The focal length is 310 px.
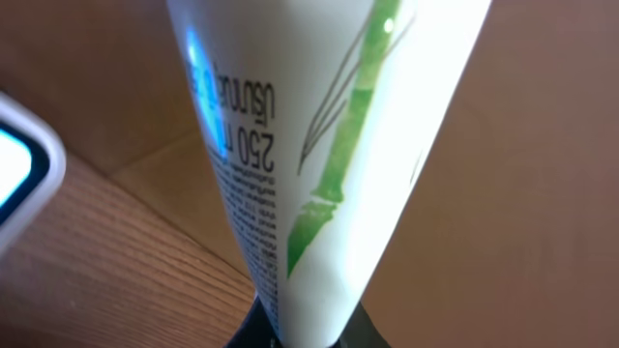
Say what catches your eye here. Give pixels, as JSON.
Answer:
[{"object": "white tube", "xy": [319, 145]}]

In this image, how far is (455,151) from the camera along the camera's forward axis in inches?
8.65

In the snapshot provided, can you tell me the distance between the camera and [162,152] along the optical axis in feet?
0.805

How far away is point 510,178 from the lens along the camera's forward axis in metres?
0.233

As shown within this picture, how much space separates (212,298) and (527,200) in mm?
297

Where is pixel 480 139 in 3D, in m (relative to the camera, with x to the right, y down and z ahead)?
(0.117, -0.022, 0.210)

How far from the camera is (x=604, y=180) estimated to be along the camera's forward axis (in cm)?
22.5

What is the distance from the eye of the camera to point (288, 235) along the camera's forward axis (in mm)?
61

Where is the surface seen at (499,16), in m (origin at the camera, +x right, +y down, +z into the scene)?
(0.096, -0.078, 0.155)

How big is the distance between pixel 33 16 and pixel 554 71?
0.293 m

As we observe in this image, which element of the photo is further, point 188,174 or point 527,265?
point 527,265

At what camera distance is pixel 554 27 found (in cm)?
15.5

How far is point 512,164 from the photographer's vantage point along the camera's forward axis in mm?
223

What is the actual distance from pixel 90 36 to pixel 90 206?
127 mm

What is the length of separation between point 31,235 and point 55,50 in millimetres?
119

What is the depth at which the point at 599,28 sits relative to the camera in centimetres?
15.4

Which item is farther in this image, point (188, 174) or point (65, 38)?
point (188, 174)

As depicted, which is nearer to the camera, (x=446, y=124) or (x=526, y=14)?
(x=526, y=14)
